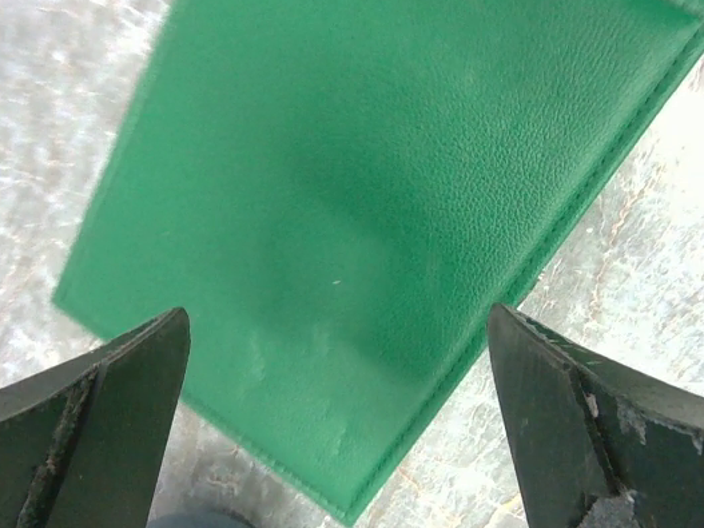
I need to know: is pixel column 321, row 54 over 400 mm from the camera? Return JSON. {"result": false}
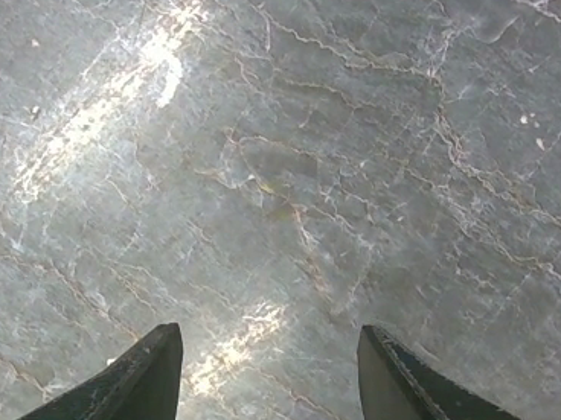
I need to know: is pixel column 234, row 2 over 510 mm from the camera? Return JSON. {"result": false}
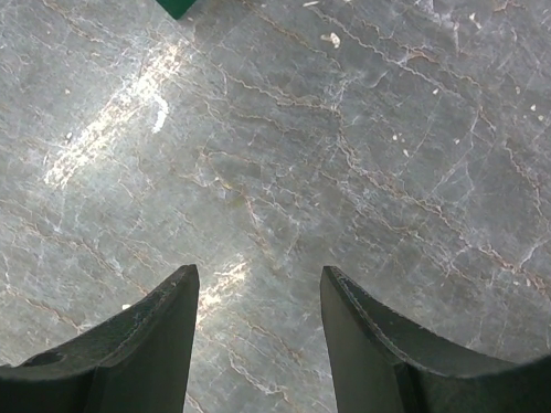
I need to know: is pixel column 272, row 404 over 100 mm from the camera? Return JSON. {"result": true}
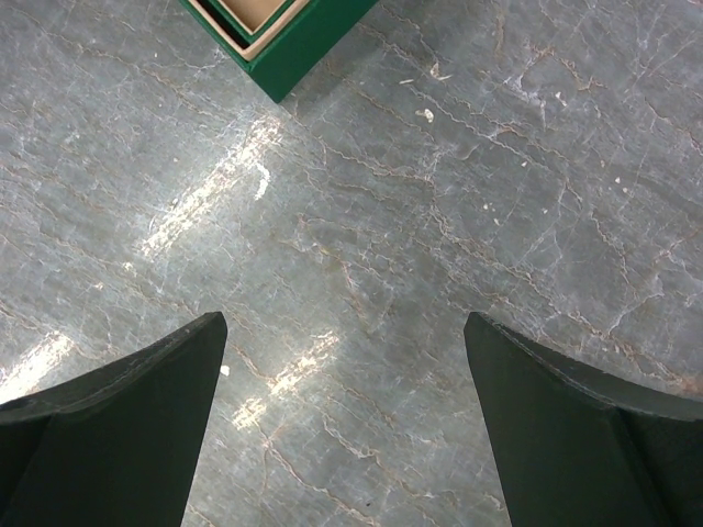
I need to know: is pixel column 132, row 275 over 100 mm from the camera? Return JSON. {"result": true}
